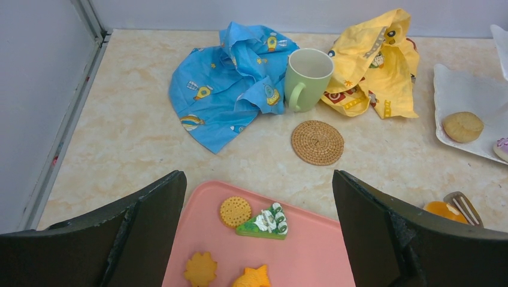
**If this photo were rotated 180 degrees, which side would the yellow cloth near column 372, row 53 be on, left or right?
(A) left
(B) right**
(A)

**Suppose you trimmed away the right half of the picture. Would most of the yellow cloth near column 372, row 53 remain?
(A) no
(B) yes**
(A)

